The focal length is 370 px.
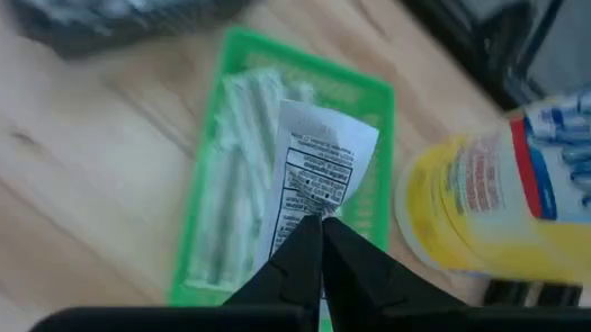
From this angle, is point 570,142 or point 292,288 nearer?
point 292,288

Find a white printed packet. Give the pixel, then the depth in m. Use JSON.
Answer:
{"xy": [318, 167], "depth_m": 0.110}

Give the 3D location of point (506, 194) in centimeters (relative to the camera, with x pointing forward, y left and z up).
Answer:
(20.3, -11.6, -1.6)

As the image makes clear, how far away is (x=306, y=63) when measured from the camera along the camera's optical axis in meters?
0.246

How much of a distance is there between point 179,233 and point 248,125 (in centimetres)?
7.6

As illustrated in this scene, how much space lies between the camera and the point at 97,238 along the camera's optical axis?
0.198 meters

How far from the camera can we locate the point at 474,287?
29.3cm

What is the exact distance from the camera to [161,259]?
20.7 centimetres

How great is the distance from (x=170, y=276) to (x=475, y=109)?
0.300 metres

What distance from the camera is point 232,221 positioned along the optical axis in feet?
0.682

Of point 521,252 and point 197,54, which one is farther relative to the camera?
point 197,54

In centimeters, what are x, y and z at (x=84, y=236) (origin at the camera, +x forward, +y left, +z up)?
(19.5, 11.5, -3.9)

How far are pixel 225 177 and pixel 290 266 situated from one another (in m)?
0.146

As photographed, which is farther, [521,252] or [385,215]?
[385,215]

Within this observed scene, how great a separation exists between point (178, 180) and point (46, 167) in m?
0.071

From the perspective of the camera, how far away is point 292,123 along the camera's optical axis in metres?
0.110

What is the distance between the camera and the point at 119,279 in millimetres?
196

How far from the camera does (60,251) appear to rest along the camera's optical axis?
0.189 metres
